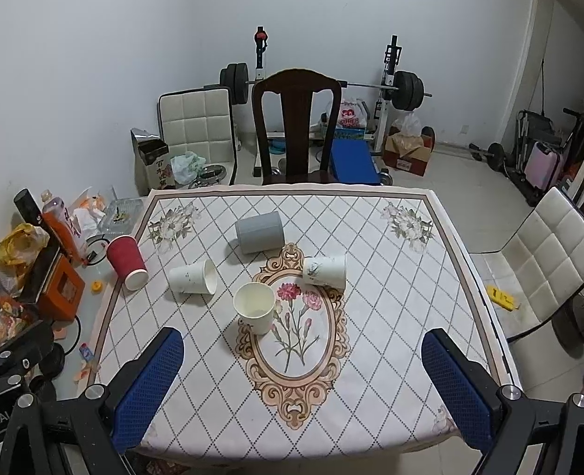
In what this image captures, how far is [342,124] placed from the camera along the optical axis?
2.040m

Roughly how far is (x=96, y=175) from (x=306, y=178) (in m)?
0.990

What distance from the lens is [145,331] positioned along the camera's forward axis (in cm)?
51.7

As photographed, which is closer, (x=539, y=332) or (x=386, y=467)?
(x=386, y=467)

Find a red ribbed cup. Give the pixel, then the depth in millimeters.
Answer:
(127, 256), 567 millimeters

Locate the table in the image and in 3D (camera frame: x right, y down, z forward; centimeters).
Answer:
(397, 351), at (20.2, 21.7, 49.3)

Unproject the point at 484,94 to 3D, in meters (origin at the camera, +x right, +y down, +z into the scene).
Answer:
(1.906, -1.461, 2.132)

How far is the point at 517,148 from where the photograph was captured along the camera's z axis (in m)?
2.244

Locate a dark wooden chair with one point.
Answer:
(297, 127)

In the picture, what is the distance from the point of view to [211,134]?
4.683 feet

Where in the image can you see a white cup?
(193, 277)

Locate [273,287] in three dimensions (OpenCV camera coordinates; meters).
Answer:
(-0.040, 0.104, 0.600)

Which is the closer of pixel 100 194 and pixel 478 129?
pixel 100 194

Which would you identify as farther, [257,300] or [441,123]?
[441,123]

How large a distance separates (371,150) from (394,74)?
703mm

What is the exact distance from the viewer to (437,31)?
1757 mm

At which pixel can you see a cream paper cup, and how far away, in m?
(256, 307), 0.487 m

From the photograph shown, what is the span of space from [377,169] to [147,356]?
2.327m

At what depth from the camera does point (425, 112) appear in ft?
7.734

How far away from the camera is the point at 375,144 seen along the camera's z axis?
7.548ft

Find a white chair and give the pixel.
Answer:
(556,258)

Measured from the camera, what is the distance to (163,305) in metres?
0.563

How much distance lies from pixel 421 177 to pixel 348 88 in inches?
38.62
